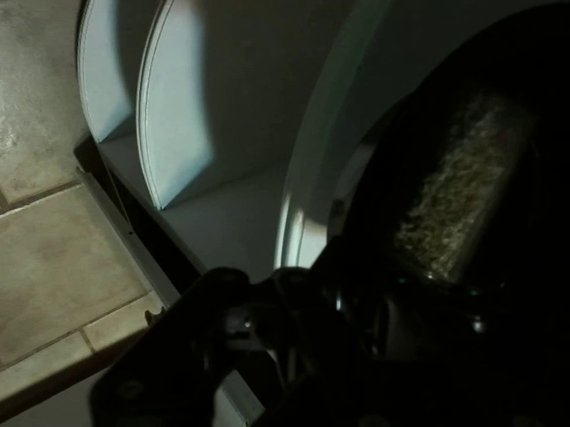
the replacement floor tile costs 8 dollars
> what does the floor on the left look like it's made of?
beige tiles, maybe ceramic or stone
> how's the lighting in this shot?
it's pretty dim, with the right side almost completely black.
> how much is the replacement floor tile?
8 dollars
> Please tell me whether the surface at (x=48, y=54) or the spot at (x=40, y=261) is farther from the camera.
spot at (x=40, y=261)
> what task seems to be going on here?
hard to tell, maybe reaching near some white panels
